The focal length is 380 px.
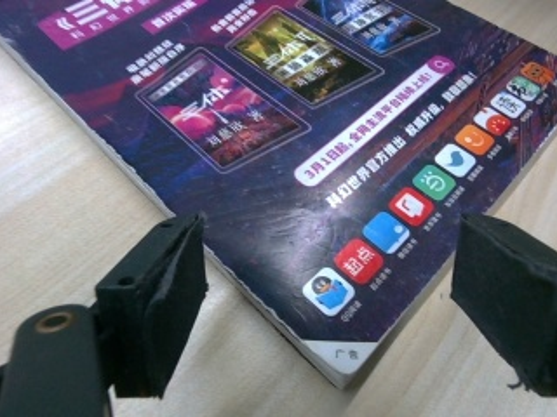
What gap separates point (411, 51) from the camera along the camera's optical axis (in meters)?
0.17

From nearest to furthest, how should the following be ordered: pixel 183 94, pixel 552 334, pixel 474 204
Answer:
pixel 552 334 → pixel 474 204 → pixel 183 94

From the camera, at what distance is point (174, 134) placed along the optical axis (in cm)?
14.9

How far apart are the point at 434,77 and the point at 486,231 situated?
4.26 inches

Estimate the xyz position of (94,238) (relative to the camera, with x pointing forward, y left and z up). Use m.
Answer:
(0.135, 0.064, -0.011)

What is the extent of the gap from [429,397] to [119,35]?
194mm

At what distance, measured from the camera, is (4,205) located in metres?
0.14

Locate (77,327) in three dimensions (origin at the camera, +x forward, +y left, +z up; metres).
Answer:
(0.062, 0.032, -0.019)

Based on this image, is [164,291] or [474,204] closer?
[164,291]

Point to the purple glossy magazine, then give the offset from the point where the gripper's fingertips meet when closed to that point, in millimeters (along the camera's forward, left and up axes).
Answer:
(279, 131), offset (37, 15, 38)

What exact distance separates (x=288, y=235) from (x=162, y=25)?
0.421 feet

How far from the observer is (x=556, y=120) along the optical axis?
151 mm

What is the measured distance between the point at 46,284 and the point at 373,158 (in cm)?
12.1

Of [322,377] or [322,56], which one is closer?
[322,377]

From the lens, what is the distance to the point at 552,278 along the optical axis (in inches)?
2.43

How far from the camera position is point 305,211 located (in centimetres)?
13.1

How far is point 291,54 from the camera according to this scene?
17.3cm

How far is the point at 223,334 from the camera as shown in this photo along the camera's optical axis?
11.8 centimetres
